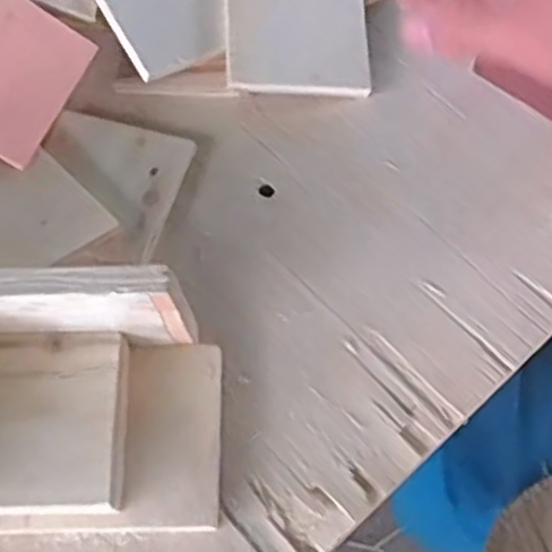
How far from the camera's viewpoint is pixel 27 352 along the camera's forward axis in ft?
1.480

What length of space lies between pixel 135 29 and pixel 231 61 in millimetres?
63

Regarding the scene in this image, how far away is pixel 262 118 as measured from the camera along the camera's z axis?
55.4 centimetres

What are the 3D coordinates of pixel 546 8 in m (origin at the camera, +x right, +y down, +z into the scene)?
(0.106, -0.104, 0.325)

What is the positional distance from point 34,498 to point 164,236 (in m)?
0.179

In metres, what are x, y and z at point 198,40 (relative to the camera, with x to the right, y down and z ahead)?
(-0.050, -0.152, 0.543)

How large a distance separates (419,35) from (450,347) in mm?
190

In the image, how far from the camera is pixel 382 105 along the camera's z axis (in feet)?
1.807

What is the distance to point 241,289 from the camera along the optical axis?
1.666 feet

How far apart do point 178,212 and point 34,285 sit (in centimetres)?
14.4

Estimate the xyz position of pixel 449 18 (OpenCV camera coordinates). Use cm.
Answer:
(7.6, -11.2, 36.2)

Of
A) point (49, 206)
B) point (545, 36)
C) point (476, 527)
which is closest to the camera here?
point (545, 36)

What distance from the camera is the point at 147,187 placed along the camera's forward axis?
53.4 centimetres

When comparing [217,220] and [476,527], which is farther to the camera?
[476,527]

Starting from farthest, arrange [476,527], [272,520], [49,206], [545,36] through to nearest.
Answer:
[476,527] > [49,206] > [272,520] > [545,36]

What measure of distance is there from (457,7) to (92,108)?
11.31 inches

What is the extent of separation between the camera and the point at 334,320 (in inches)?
19.58

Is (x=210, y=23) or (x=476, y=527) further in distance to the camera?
(x=476, y=527)

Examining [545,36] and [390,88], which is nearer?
[545,36]

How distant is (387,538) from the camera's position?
3.418ft

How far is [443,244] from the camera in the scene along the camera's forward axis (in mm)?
513

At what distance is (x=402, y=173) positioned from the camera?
53.4cm

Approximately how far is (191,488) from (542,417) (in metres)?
0.263
